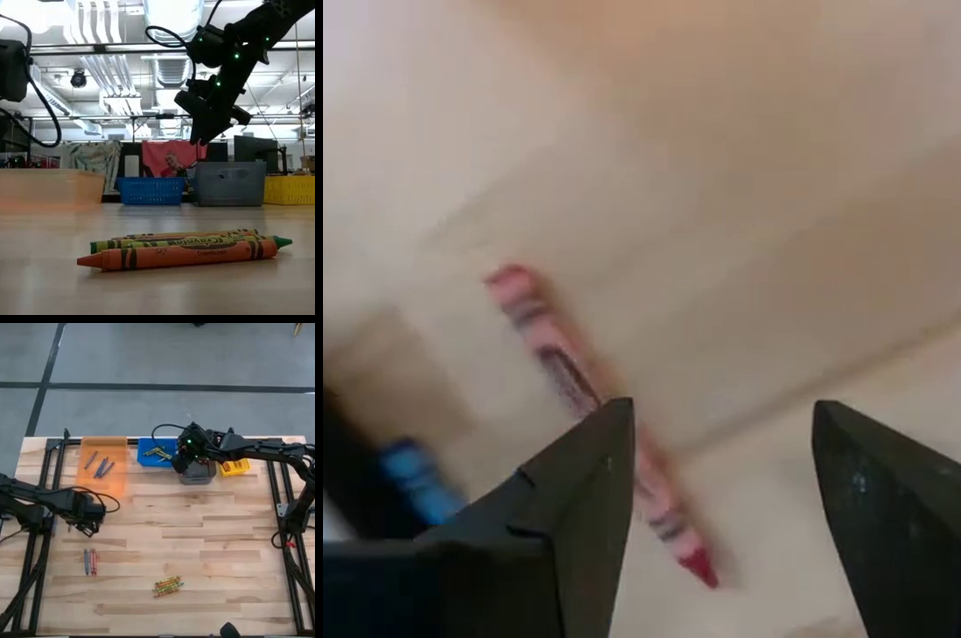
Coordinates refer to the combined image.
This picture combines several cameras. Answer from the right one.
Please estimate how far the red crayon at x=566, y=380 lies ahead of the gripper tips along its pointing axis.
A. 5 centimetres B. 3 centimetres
B
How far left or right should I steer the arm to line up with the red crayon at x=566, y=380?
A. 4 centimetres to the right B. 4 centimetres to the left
B
